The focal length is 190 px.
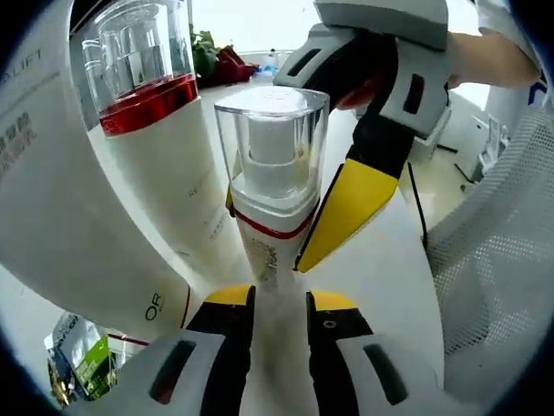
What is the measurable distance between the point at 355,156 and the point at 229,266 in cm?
11.1

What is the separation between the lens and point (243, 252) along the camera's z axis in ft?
0.495

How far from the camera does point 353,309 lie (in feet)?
0.256

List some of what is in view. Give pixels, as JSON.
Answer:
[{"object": "small clear-capped pump bottle", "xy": [274, 182]}]

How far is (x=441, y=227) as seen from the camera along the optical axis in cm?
13.8

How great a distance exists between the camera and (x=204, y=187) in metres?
0.085

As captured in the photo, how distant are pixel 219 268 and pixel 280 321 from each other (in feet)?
0.178

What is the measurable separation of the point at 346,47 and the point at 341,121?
29.6 centimetres

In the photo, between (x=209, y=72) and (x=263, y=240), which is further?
(x=209, y=72)

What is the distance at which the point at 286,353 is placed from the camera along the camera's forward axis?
0.097 metres

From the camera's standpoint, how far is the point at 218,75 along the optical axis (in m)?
0.666

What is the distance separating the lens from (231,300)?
99mm

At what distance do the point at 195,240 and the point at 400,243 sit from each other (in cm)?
16.8

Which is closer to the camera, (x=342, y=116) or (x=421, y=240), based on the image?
(x=421, y=240)

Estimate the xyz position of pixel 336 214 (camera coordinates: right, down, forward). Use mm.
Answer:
(20, 2, 63)

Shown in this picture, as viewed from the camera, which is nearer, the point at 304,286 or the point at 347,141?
the point at 304,286

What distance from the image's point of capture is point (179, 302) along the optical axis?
8.3cm

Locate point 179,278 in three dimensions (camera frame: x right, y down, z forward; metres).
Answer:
(-0.053, 0.039, 0.091)
